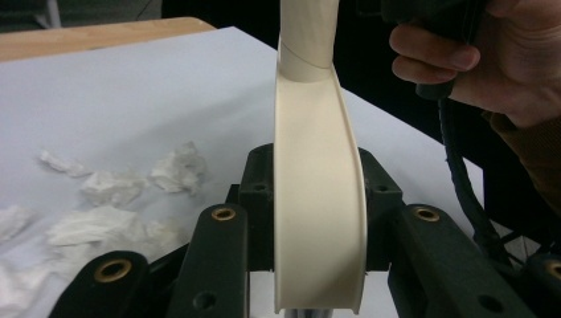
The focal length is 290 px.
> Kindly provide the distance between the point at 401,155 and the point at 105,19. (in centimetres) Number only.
203.9
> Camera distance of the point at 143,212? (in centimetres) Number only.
21.2
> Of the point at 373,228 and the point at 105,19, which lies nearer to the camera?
point at 373,228
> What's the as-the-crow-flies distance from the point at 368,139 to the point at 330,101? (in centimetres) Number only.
32.0
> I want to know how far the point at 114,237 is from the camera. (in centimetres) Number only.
17.8
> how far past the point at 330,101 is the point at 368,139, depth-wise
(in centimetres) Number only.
30.2
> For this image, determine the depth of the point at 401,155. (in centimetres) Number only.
39.5
